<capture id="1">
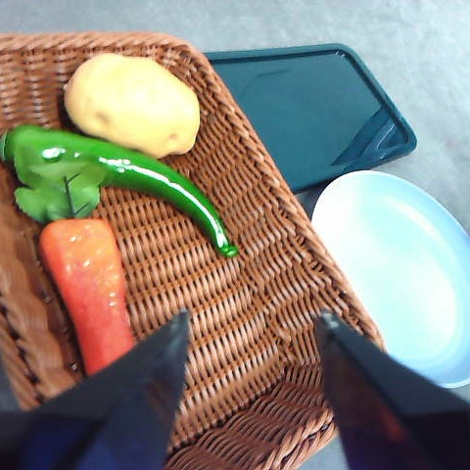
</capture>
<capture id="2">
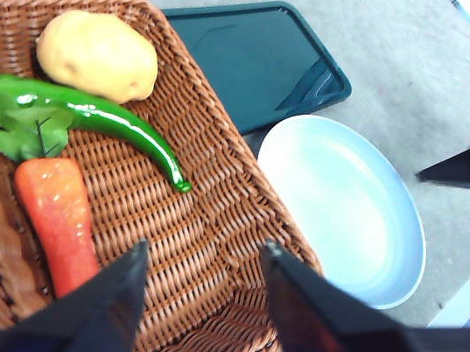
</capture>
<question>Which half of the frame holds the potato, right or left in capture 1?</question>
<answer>left</answer>
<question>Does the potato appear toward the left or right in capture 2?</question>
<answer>left</answer>
